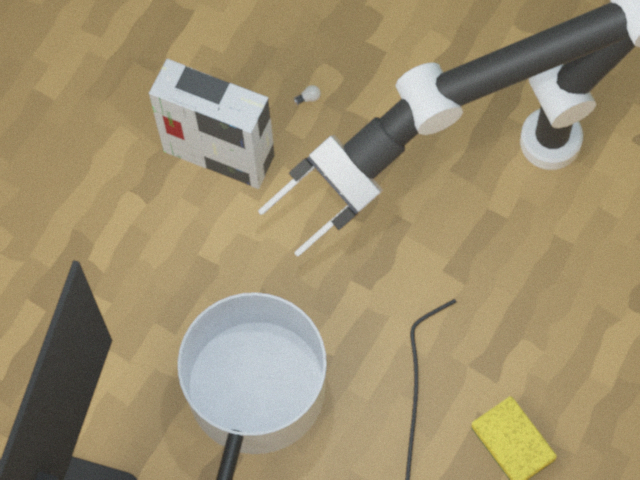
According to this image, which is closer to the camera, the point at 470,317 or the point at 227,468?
the point at 227,468

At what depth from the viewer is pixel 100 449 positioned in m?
2.563

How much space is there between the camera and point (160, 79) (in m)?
2.538

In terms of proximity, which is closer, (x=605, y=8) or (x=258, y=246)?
(x=605, y=8)

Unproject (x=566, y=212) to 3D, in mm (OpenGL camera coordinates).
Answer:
(358, 40, -2673)

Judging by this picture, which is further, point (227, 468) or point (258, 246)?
point (258, 246)

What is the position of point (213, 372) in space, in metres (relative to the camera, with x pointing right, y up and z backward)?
(-0.150, -0.187, -2.595)

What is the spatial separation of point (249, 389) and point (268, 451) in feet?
0.310

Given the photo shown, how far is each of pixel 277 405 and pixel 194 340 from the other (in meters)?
0.150

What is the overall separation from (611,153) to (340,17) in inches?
18.04

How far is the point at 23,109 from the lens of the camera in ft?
9.023

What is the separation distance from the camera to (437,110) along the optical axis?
8.121 ft

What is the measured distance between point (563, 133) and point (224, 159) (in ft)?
1.593

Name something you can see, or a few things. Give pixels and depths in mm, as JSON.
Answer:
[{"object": "box", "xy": [213, 123], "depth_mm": 2532}]

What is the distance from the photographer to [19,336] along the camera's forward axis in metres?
2.624

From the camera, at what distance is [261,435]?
8.048ft

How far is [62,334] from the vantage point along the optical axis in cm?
220.9

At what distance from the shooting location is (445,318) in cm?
262.0
